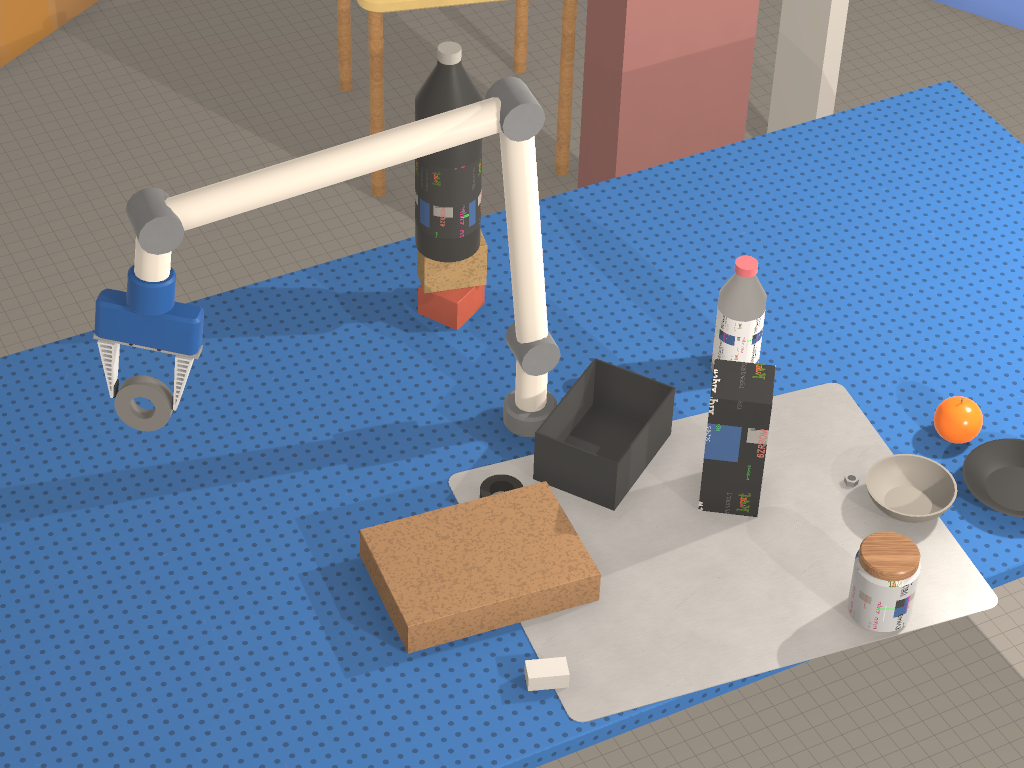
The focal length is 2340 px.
Question: I want to know how far the block at 546,673 is from the camera.
Answer: 271 centimetres

Question: I want to know how far the bottle at 448,169 is from the camera.
Answer: 303 centimetres

Question: I want to know how far the bowl at 911,487 is from the camera.
Answer: 299 centimetres

Question: I want to know how far point 396,615 is from the camera.
Answer: 276 centimetres

Question: I want to know how far point 706,265 is from the camera.
Answer: 333 centimetres

